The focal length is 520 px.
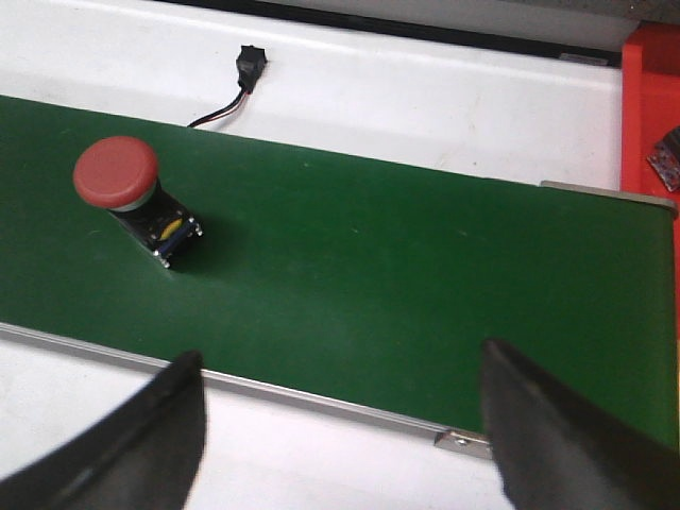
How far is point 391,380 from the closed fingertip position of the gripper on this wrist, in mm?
160

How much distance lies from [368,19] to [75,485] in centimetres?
46.3

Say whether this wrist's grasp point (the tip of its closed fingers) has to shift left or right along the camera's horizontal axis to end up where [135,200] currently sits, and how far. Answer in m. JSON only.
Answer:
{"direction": "left", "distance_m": 0.091}

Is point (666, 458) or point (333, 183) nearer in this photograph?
point (666, 458)

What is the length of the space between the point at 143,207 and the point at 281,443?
6.61 inches

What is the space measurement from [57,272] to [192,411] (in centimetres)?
23.7

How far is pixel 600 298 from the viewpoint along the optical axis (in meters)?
0.28

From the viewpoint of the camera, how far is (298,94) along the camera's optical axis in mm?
439

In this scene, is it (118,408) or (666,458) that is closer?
(666,458)

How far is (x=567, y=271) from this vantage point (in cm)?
29.1

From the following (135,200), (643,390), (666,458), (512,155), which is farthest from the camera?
(512,155)

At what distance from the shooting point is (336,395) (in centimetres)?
26.7

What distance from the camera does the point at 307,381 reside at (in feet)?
0.89

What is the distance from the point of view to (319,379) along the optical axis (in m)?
0.27

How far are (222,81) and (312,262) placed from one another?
0.23 metres

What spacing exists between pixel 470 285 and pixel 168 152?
0.663 ft

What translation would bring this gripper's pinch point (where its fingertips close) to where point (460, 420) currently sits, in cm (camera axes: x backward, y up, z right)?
(-14.4, -5.6, 5.8)

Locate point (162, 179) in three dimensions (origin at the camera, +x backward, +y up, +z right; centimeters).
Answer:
(-32.5, 4.0, -10.8)

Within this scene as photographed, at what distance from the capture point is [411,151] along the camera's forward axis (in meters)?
0.41

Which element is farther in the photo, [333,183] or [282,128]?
[282,128]

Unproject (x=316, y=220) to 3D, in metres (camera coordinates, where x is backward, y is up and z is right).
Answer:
(-0.309, 0.013, -0.012)

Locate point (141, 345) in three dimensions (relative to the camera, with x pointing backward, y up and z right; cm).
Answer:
(-28.2, -5.5, -10.4)

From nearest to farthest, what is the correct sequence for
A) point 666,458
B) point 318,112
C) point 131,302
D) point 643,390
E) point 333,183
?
point 666,458
point 643,390
point 131,302
point 333,183
point 318,112

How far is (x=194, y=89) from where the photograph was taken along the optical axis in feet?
1.46

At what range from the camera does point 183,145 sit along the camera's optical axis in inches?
13.15

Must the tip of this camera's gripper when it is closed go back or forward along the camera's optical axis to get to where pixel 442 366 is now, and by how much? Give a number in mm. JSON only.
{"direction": "forward", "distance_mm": 155}

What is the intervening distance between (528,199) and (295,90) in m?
0.22
